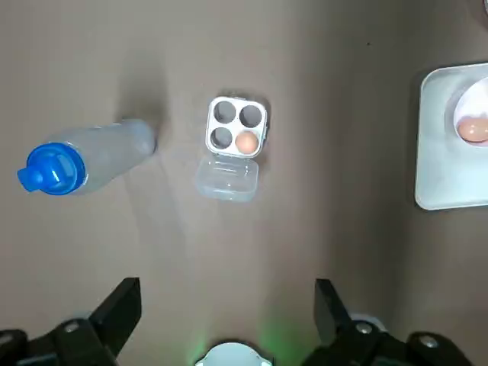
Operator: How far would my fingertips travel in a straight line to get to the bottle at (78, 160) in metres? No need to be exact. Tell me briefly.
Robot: Roughly 0.29 metres.
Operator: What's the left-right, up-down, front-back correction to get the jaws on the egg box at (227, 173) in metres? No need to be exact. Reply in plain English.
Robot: 0.03 metres left, 0.03 metres up and 0.38 metres forward in the gripper frame.
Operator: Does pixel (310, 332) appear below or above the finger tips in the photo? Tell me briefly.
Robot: Pixel (310, 332) appears below the finger tips in the photo.
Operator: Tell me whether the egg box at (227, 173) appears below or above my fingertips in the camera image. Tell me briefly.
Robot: In the camera image, the egg box at (227, 173) is above the fingertips.
